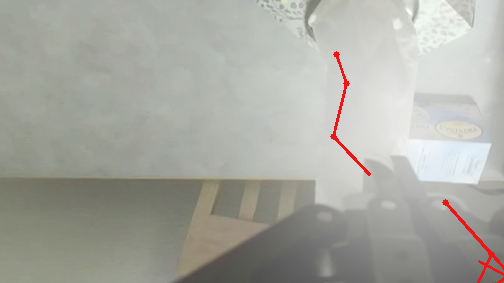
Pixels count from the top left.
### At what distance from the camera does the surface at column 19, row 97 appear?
About 718 mm.

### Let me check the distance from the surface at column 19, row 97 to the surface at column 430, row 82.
About 588 mm.

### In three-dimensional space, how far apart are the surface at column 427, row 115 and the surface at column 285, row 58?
About 191 mm.

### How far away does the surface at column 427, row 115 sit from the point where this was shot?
About 534 mm.

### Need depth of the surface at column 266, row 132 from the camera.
About 664 mm.

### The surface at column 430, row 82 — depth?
About 546 mm.

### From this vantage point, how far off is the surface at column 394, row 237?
About 101 mm.

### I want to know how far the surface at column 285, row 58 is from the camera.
About 572 mm.

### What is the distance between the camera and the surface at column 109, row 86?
About 665 mm.

